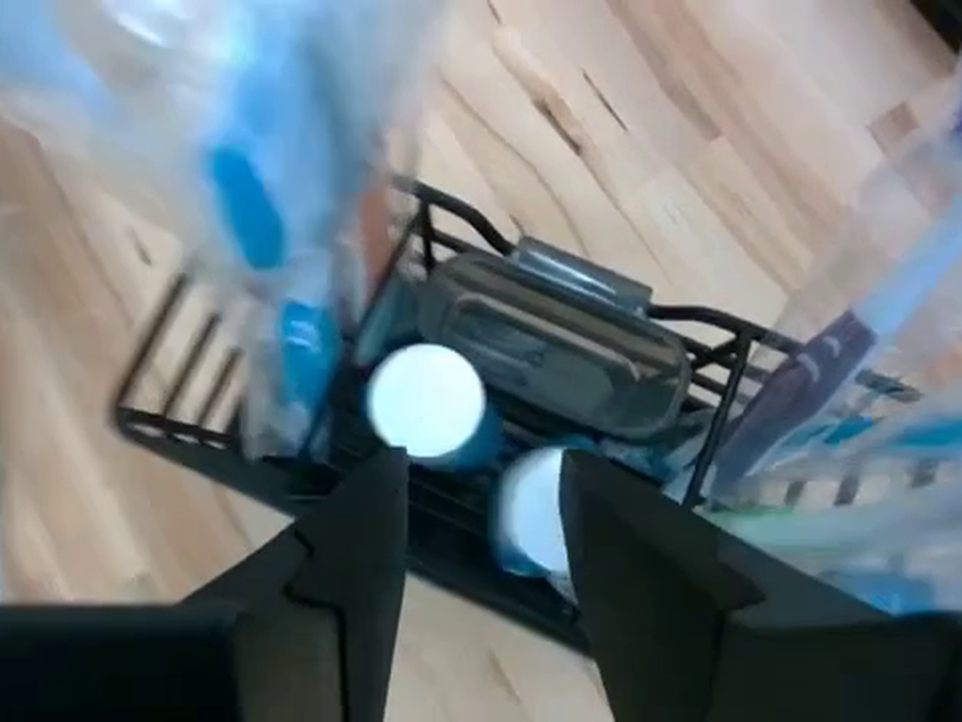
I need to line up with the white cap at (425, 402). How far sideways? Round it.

left: 0.01 metres

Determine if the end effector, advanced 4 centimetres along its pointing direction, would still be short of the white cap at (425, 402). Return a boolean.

false

